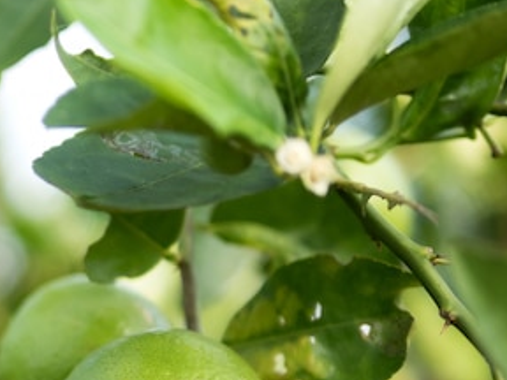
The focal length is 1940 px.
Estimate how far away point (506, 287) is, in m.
0.336
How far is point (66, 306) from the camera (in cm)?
46.9
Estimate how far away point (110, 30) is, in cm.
33.7
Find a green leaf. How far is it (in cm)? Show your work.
Pixel: (143, 171)
Opposite edges: (34, 164), (279, 182)
Size in the image = sqrt((279 - 34)**2 + (182 - 164)**2) = 246 px
Physical size ~ 5.1 cm
Distance = focal length * physical size / size in the image = 1940 * 5.1 / 246 = 40.2 cm
